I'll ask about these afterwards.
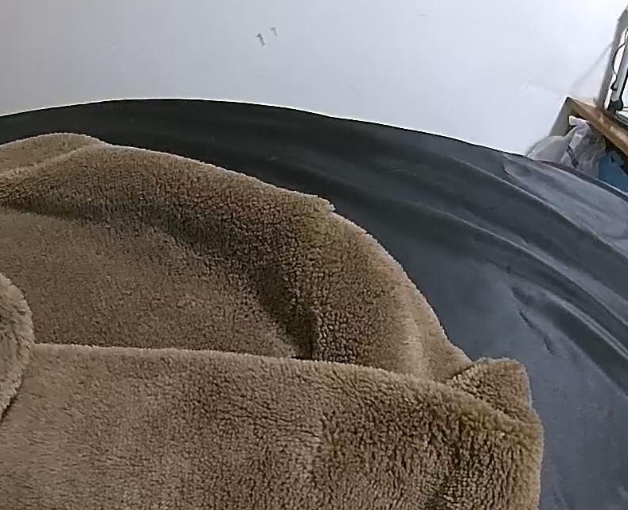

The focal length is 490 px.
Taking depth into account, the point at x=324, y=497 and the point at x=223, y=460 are 23 mm apart.
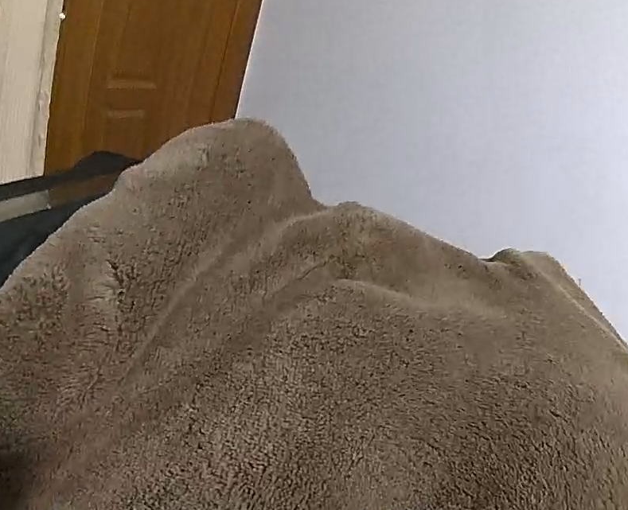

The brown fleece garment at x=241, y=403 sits 122 mm from the camera.
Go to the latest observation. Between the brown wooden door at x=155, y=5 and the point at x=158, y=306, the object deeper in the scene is the brown wooden door at x=155, y=5.
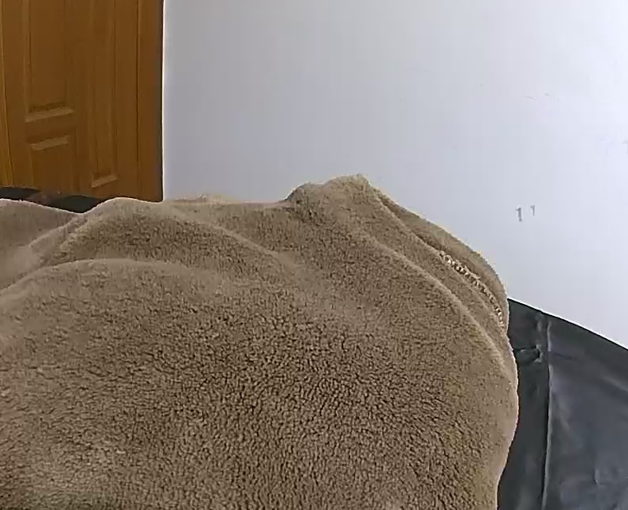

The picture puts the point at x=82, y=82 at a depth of 1283 mm.
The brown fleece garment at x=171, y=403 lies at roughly 116 mm from the camera.
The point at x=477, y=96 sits 1302 mm from the camera.
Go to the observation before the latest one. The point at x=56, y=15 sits 767 mm from the camera.
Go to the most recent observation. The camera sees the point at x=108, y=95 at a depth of 1401 mm.
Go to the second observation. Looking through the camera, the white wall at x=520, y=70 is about 1276 mm away.
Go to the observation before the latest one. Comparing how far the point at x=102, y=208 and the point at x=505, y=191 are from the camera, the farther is the point at x=505, y=191.
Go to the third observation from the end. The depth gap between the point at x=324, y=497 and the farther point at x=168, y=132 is 222 mm.
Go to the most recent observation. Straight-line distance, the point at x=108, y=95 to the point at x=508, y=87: 1162 mm.
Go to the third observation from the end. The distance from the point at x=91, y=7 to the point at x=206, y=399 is 1483 mm.
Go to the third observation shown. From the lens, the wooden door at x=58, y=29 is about 1142 mm away.
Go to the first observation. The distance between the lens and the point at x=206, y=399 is 105 mm.
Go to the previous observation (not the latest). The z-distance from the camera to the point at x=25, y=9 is 676 mm.
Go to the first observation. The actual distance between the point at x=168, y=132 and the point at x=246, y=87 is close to 1170 mm.
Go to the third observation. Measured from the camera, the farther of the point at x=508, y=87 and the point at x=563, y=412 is the point at x=508, y=87.
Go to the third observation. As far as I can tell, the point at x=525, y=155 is 1302 mm from the camera.
